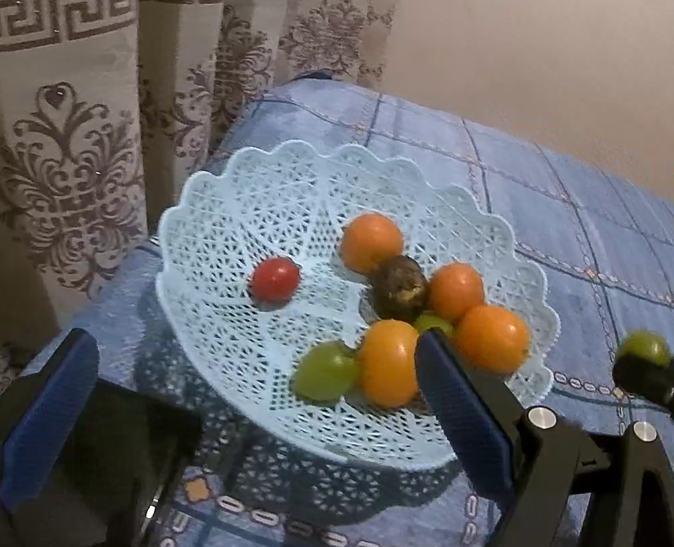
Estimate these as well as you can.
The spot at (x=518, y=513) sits 0.055 m from the camera.
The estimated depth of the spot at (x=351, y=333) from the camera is 0.232 m.
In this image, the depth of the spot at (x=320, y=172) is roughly 0.275 m.
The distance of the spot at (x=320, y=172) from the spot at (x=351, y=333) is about 0.113 m.
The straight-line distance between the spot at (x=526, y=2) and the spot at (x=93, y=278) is 1.185 m.
